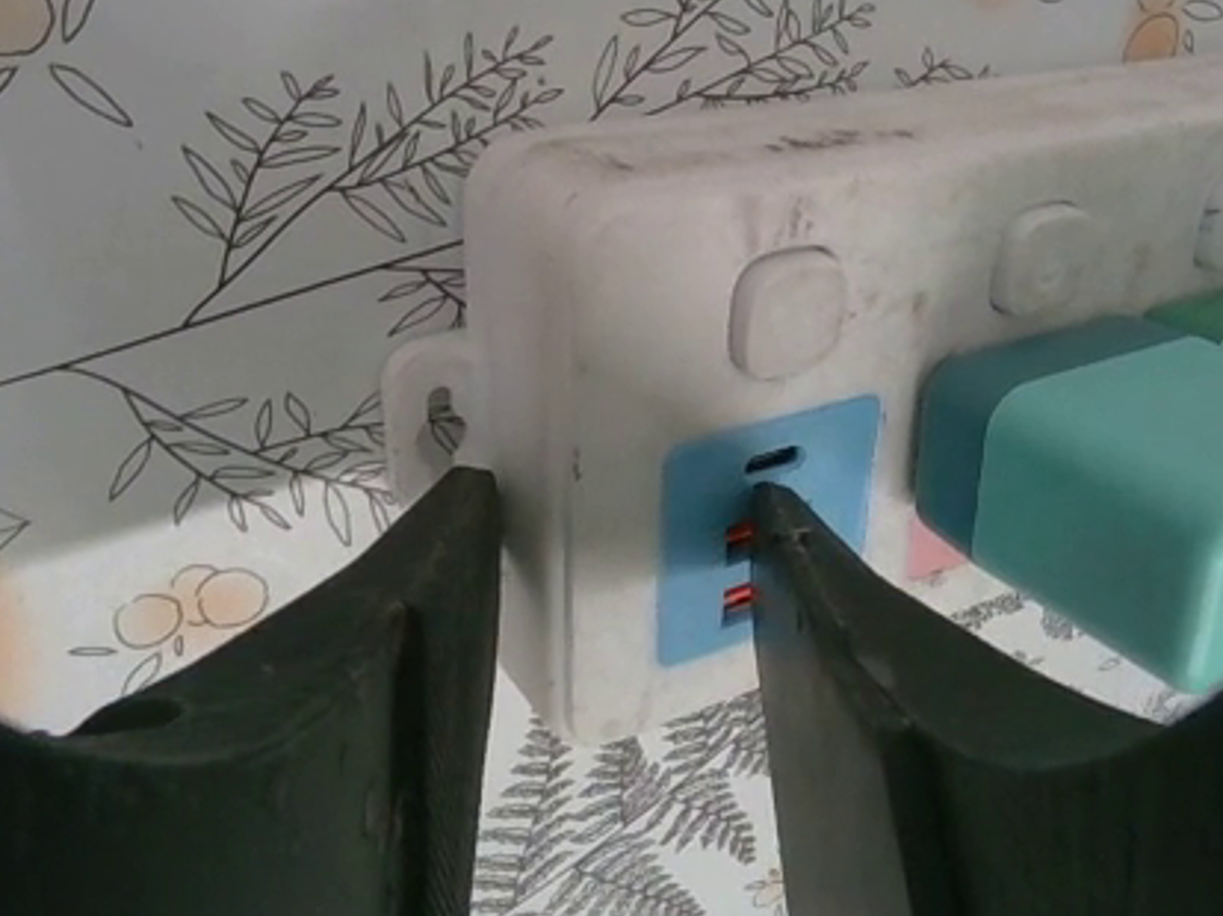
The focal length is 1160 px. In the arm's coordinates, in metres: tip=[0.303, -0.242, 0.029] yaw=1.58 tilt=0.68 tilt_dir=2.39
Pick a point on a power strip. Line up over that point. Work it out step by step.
Power strip: at (692, 279)
Spot straight below the gripper: (621, 499)
Gap right in the picture ≈ 0.003 m
Gap up in the picture ≈ 0.032 m
Picture right, in the arm's axes = (cos(yaw), sin(yaw)) = (cos(1.58), sin(1.58)) = (-0.009, 1.000)
Picture up, in the arm's axes = (-sin(yaw), cos(yaw)) = (-1.000, -0.009)
Move = gap right · picture right + gap up · picture up = 0.003 · (-0.009, 1.000) + 0.032 · (-1.000, -0.009) = (-0.032, 0.003) m
New position = tip + move = (0.303, -0.242) + (-0.032, 0.003) = (0.271, -0.239) m
Length of the move = √((-0.032)² + 0.003²) = 0.032 m
Lined up to begin with (within 0.02 m)? 0.032 ≥ 0.02, so no
